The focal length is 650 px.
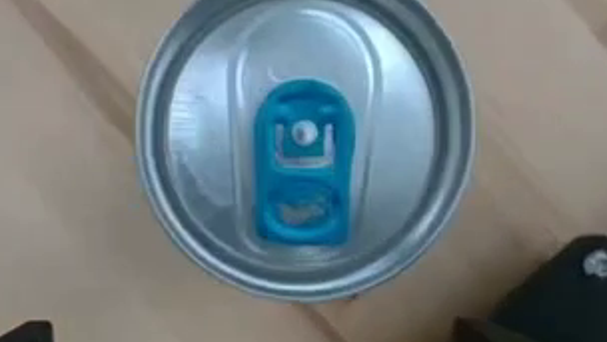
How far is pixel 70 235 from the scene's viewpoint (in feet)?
0.732

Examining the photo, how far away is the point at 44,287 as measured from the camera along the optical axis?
0.727ft

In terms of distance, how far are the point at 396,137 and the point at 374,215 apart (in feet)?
0.042

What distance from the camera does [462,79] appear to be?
4.21 inches

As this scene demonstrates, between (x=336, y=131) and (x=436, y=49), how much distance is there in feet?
0.066

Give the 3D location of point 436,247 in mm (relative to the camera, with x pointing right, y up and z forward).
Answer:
(47, -28, 242)

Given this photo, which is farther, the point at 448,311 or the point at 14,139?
the point at 448,311

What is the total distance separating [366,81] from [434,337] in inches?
6.32

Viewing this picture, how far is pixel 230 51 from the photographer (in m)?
0.102

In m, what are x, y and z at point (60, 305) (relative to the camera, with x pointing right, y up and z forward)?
(-0.088, -0.049, 0.222)

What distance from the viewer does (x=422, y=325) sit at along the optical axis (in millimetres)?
241

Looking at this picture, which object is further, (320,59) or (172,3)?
(172,3)

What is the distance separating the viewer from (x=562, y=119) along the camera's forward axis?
24.9 cm

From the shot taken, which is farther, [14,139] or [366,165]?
[14,139]

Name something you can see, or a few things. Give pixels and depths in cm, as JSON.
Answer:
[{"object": "blue canned beverage", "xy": [304, 129], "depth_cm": 10.1}]

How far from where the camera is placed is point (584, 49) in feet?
0.823

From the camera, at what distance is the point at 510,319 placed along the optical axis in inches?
8.85
